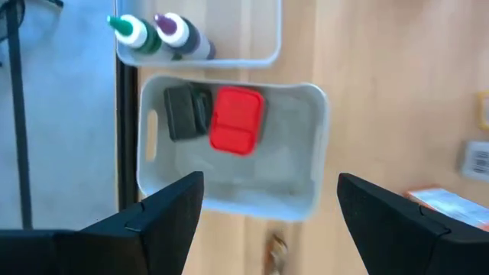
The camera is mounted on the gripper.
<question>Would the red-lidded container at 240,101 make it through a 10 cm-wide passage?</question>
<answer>Yep</answer>
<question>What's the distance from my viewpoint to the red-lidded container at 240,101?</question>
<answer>24.3 cm or so.</answer>
